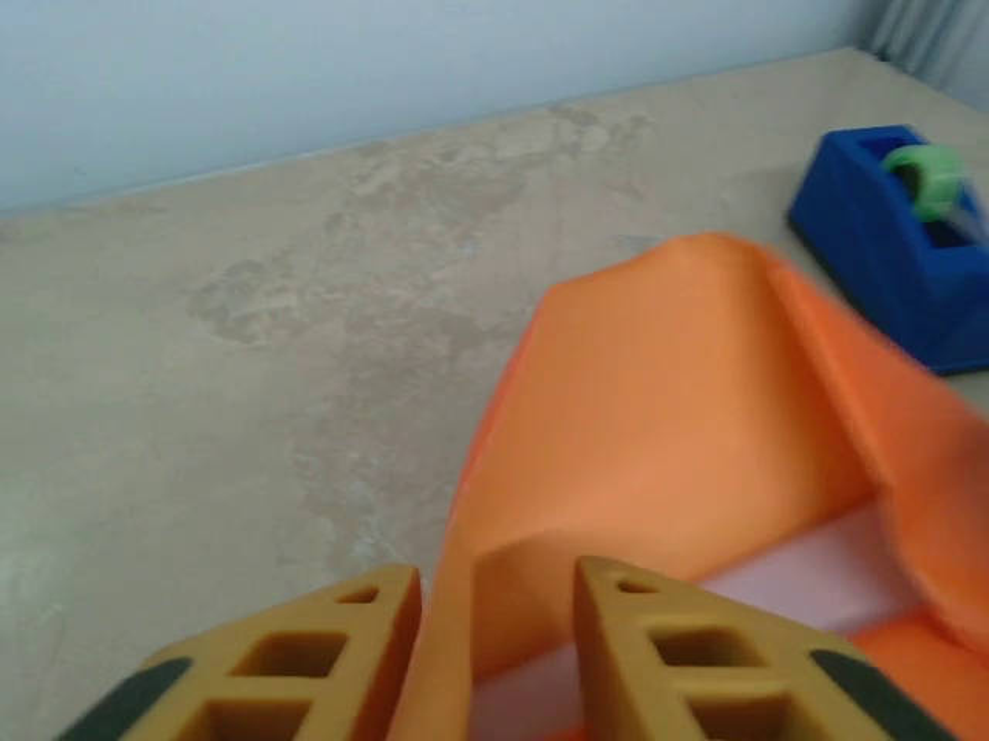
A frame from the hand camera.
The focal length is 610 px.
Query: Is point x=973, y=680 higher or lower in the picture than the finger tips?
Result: lower
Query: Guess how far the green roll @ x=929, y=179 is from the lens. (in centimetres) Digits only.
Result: 33.0
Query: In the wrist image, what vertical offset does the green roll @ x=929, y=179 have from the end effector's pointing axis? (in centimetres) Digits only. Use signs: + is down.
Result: -2.1
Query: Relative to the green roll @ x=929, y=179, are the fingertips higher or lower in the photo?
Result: lower
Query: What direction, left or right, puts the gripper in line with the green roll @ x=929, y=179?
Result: right
